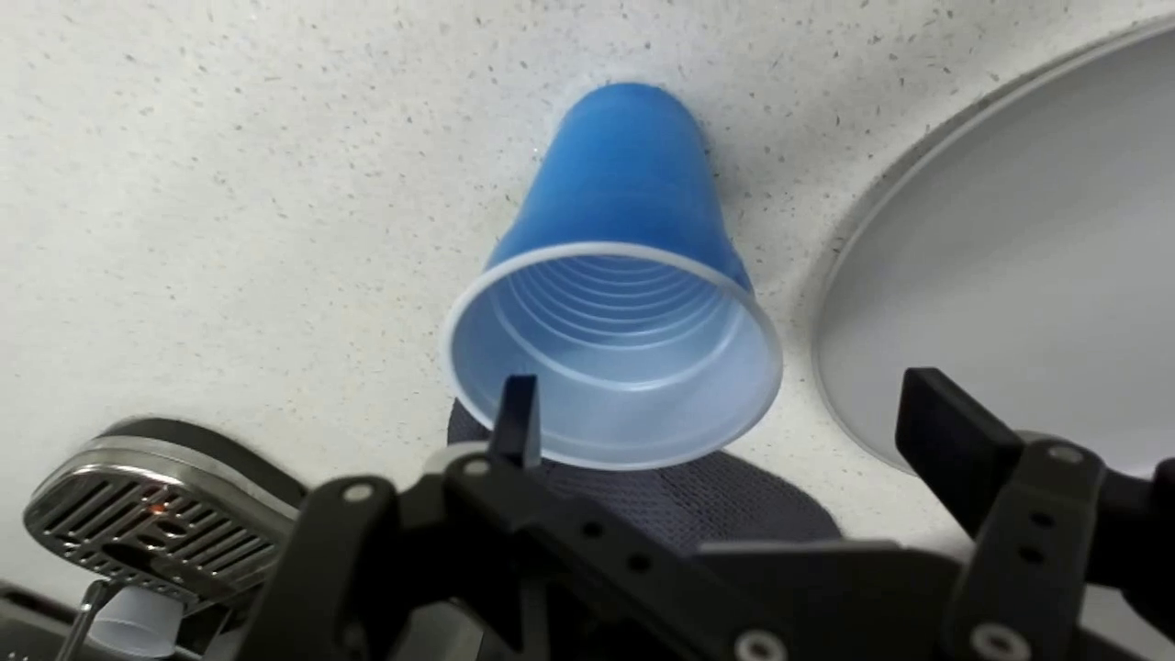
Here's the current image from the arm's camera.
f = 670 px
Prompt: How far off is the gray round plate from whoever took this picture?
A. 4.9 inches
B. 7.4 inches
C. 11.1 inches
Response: C

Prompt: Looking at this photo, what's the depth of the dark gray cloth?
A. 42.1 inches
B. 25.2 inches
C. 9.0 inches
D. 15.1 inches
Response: D

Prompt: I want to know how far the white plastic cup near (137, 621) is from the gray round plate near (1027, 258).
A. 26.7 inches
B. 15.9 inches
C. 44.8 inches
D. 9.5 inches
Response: A

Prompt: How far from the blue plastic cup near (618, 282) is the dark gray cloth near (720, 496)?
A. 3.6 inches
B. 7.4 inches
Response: B

